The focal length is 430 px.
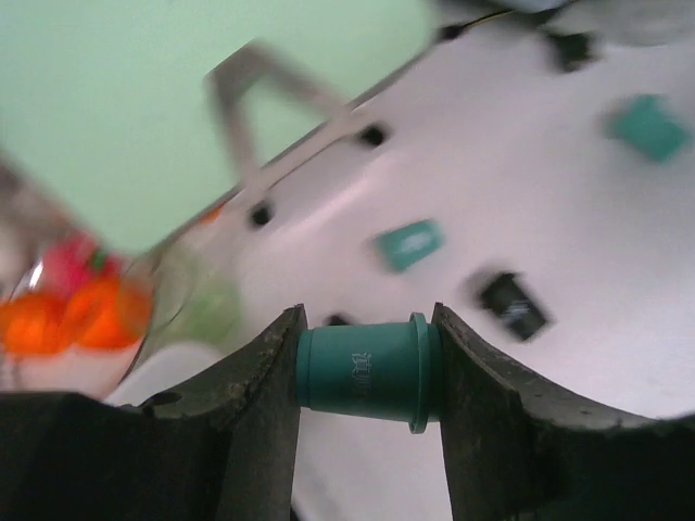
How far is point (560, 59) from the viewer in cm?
34.1

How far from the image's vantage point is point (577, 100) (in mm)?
338

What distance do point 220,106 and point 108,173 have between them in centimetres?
11.8

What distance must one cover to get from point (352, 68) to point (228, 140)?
0.381ft

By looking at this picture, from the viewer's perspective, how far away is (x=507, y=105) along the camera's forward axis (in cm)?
35.9

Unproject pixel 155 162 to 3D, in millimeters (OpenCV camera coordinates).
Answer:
(-157, -82, 345)

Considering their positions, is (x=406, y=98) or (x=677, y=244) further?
(x=406, y=98)

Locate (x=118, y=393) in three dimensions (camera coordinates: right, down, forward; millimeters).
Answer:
(-169, 97, 311)

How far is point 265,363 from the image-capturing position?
0.09m

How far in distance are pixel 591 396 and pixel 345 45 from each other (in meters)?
0.31

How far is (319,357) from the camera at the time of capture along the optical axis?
4.83 inches

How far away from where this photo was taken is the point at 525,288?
0.903 ft

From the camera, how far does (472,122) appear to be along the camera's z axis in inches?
14.40

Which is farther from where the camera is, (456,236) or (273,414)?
(456,236)

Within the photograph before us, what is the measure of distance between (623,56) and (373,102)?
0.21 m

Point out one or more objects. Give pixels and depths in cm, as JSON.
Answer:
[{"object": "teal coffee capsule", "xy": [367, 372], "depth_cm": 12.1}]

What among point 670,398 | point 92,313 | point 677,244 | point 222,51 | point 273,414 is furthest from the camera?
point 92,313

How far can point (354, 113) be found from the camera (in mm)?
365
